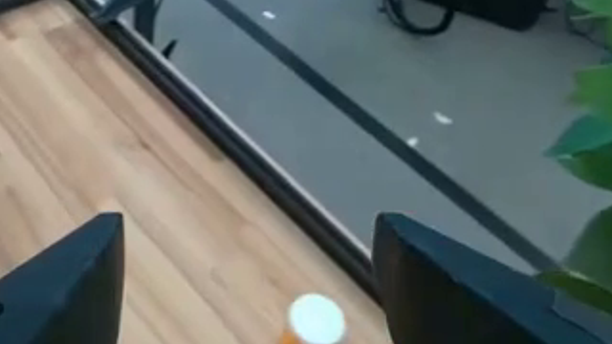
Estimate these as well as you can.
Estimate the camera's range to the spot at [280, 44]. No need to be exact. approx. 2.2 metres
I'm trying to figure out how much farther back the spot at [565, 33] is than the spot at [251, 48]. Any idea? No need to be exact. approx. 0.5 metres
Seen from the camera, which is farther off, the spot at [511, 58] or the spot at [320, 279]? the spot at [511, 58]
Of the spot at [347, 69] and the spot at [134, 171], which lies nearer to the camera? the spot at [134, 171]
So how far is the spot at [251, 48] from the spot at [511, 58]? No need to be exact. approx. 1.0 metres
